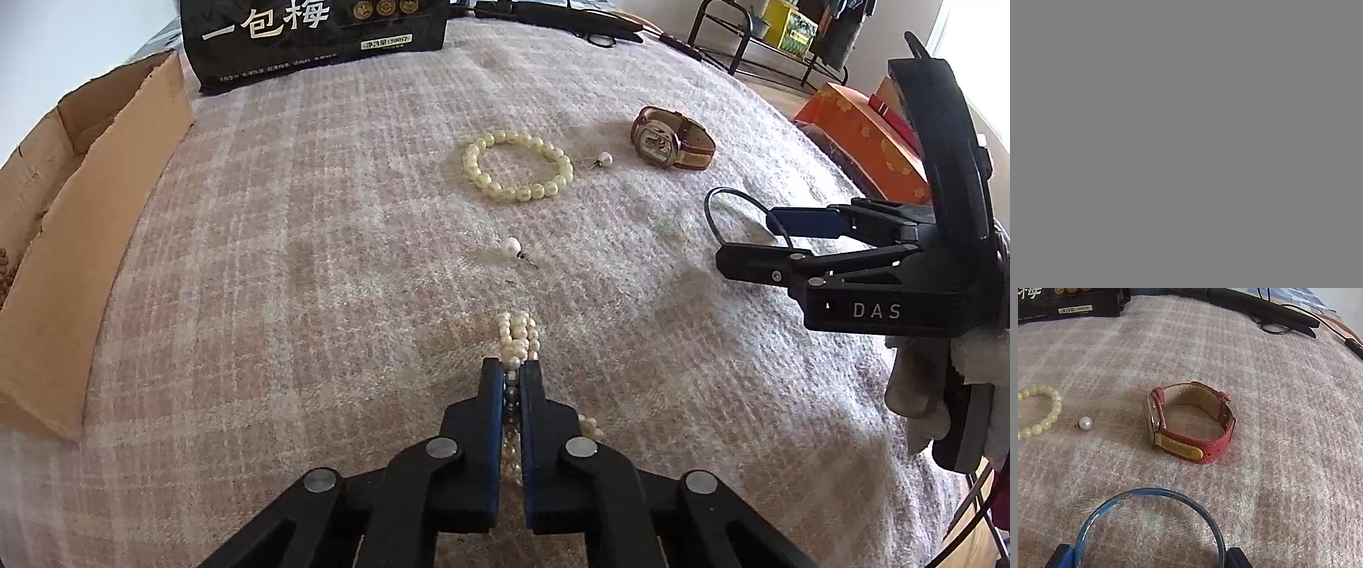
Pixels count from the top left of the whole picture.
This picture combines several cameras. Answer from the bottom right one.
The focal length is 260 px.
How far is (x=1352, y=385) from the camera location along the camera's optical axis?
252 millimetres

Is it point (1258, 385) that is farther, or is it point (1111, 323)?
point (1111, 323)

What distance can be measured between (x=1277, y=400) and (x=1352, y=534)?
0.12 m

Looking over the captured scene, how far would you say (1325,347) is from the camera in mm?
316

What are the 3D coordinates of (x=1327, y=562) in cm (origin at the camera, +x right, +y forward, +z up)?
(7.9, 11.6, -6.8)

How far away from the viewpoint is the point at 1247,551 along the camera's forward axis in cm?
11.7

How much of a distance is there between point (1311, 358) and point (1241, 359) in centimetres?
9.9

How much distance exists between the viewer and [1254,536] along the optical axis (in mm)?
123

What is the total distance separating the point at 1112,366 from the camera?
0.21 metres

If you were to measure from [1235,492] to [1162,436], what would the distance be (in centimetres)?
5.0

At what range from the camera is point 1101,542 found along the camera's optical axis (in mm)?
111

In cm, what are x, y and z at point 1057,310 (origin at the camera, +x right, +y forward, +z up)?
(-16.5, 29.3, 16.7)

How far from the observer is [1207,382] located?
0.21m

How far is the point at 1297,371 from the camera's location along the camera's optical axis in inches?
9.72

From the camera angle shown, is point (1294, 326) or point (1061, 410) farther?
point (1294, 326)

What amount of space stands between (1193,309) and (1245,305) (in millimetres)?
78

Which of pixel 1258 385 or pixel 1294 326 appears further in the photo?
pixel 1294 326
